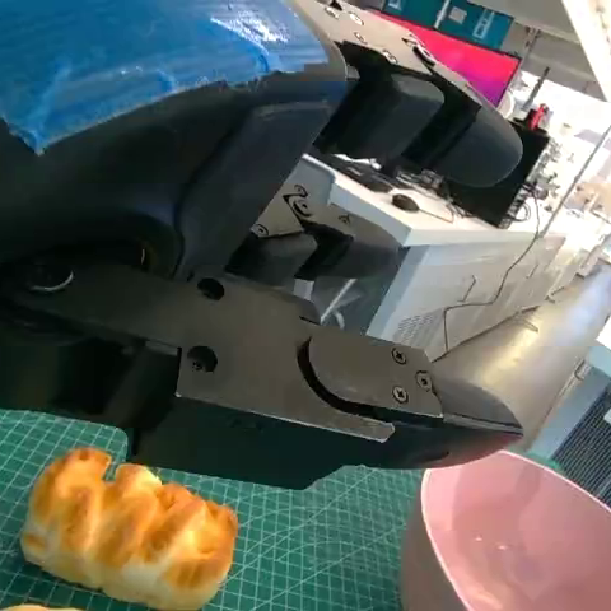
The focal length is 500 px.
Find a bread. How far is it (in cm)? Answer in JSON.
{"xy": [134, 537], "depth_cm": 25.7}
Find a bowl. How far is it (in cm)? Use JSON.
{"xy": [504, 535], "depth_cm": 36.9}
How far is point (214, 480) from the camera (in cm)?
34.9
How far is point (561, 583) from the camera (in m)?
0.353
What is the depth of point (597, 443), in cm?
117.0
